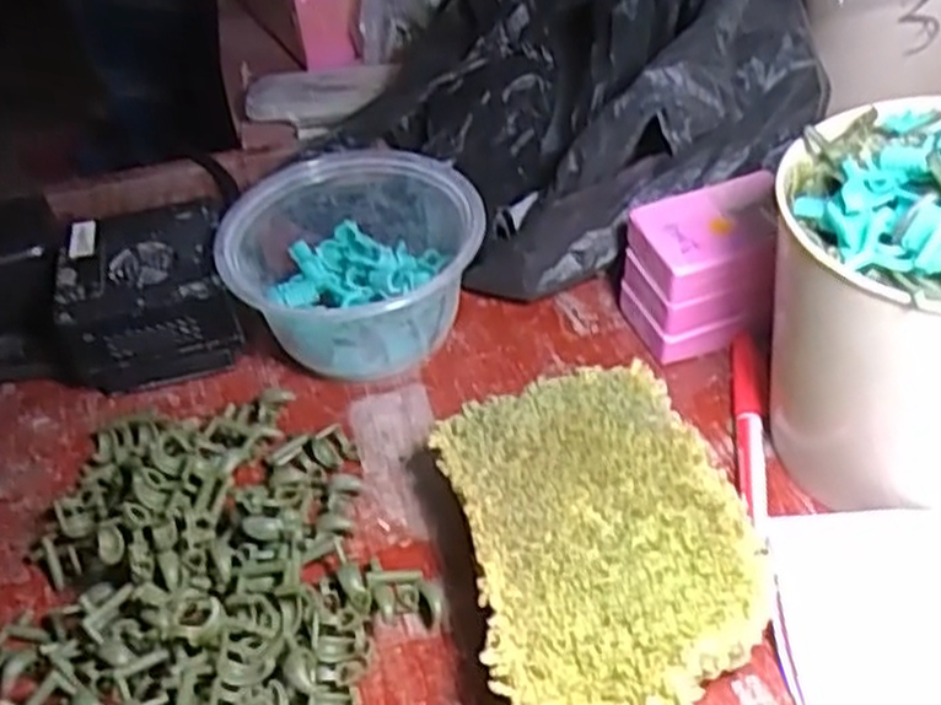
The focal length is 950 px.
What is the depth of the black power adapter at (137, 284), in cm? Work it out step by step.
Edge pixels: (54, 330), (233, 298)
True span ≈ 8.6 cm
Apparent span = sqrt((233 - 54)^2 + (330 - 298)^2) = 182 px
Depth = focal length * true span / apparent span = 950 * 8.6 / 182 = 44.9 cm
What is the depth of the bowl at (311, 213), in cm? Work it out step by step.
Edge pixels: (212, 246), (480, 246)
True span ≈ 12.3 cm
Apparent span = 480 - 212 = 268 px
Depth = focal length * true span / apparent span = 950 * 12.3 / 268 = 43.6 cm
